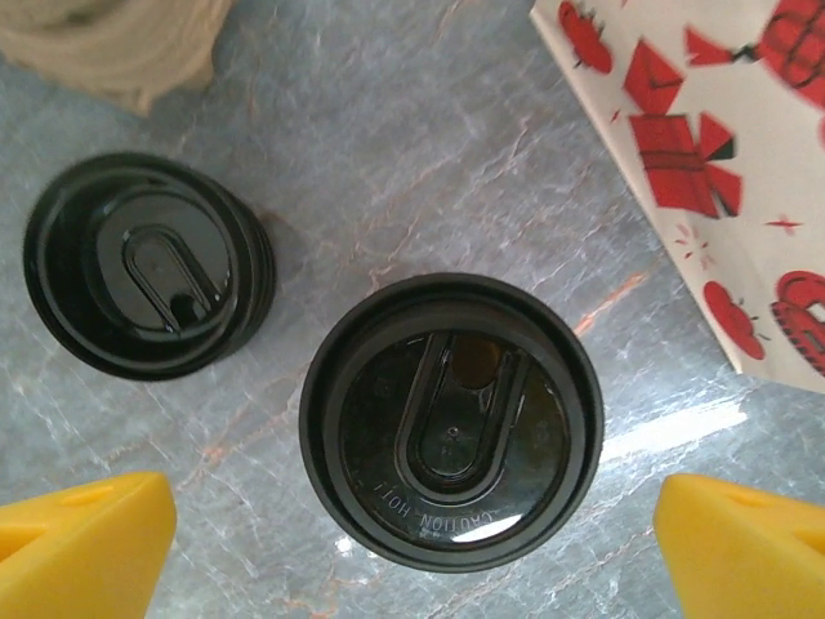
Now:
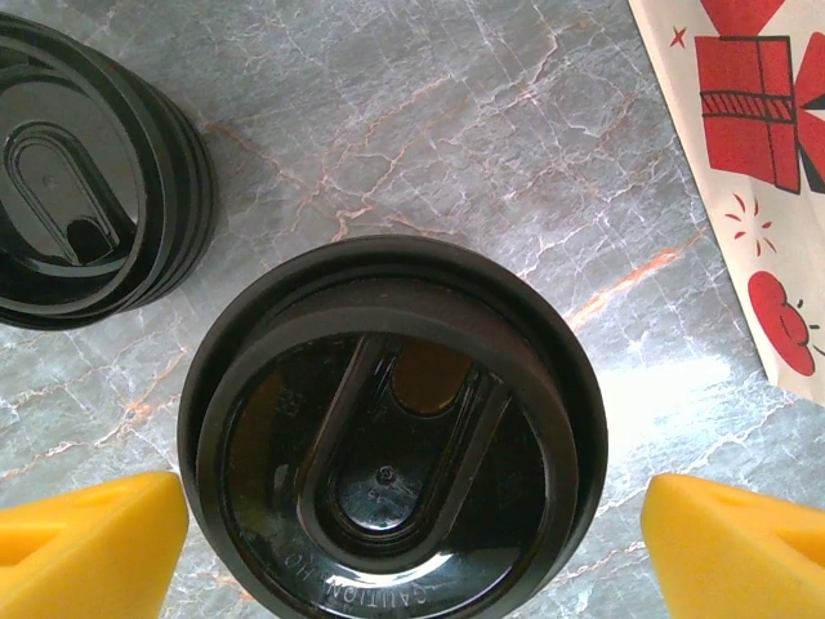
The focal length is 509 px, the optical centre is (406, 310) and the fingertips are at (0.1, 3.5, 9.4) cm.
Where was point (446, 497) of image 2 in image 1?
[497, 442]
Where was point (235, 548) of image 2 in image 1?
[353, 496]
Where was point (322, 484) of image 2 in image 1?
[410, 445]
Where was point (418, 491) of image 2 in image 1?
[476, 443]
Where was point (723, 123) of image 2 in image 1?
[658, 173]
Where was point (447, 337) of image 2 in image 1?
[489, 327]
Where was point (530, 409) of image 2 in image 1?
[546, 372]
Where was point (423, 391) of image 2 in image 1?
[471, 372]
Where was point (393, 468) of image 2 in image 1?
[457, 428]
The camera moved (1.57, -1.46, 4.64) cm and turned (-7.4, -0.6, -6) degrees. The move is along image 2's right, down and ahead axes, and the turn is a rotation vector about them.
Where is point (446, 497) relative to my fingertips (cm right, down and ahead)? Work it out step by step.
In image 1: (497, 442)
Lens distortion: small
With the camera's turn undone = (497, 442) rotated by (7.4, 0.6, 6) degrees = (490, 383)
Parallax in y = 383 - 497 = -114 px
Pixels from centre = 383 - 310 = 73 px
Depth = (focal length * move down - pixels from centre * move ahead) / parallax = (509 * (-1.46) - 73 * 4.64) / (-114) = (-743.14 - 338.72) / (-114) = -1081.86 / (-114) = 9.5 cm
Right of the camera = (x - centre x) * depth / focal length = (446 - 406) * 9.5 / 509 = 0.7 cm
Down from the camera = (y - centre y) * depth / focal length = (497 - 310) * 9.5 / 509 = 3.5 cm
Offset = (right, down, depth) - fingertips = (0.7, 3.5, 9.5) - (0.1, 3.5, 9.4) = (0.6, 0.0, 0.1) cm
Is that point where the fingertips would close? yes
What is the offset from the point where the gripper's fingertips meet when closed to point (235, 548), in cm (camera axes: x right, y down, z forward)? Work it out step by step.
In image 1: (353, 496)
Lens distortion: small
With the camera's turn undone = (353, 496) rotated by (7.4, 0.6, 6) degrees = (345, 418)
Parallax in y = 418 - 548 = -130 px
Pixels from centre = 418 - 310 = 108 px
Depth = (focal length * move down - pixels from centre * move ahead) / parallax = (509 * (-1.46) - 108 * 4.64) / (-130) = (-743.14 - 501.12) / (-130) = -1244.26 / (-130) = 9.6 cm
Right of the camera = (x - centre x) * depth / focal length = (235 - 406) * 9.6 / 509 = -3.2 cm
Down from the camera = (y - centre y) * depth / focal length = (548 - 310) * 9.6 / 509 = 4.5 cm
Offset = (right, down, depth) - fingertips = (-3.2, 4.5, 9.6) - (0.1, 3.5, 9.4) = (-3.3, 1.0, 0.2) cm
Is that point where the fingertips would close? maybe
